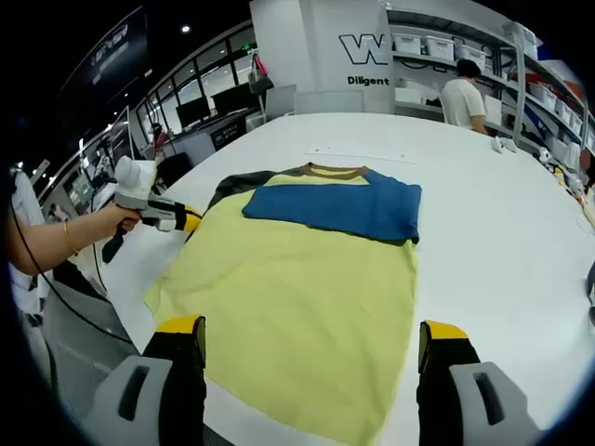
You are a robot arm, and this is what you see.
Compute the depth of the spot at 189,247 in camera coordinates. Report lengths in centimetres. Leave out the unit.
29.9
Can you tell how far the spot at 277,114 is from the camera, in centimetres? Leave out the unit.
205.5
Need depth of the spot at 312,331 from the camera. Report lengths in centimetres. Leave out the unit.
18.0
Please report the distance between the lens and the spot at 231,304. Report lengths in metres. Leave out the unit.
0.213
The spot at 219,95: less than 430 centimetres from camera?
Yes.
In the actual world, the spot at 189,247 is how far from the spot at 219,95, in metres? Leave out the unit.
3.812
